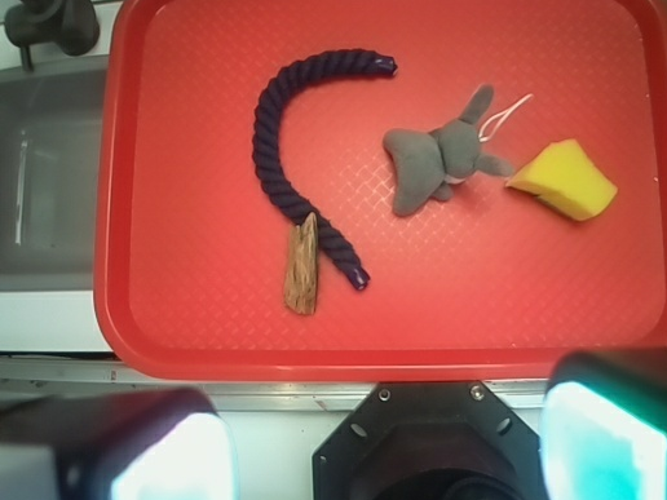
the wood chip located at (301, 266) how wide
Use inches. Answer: 0.8 in
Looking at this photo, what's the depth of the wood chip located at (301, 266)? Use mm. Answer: 271 mm
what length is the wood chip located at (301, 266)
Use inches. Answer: 2.4 in
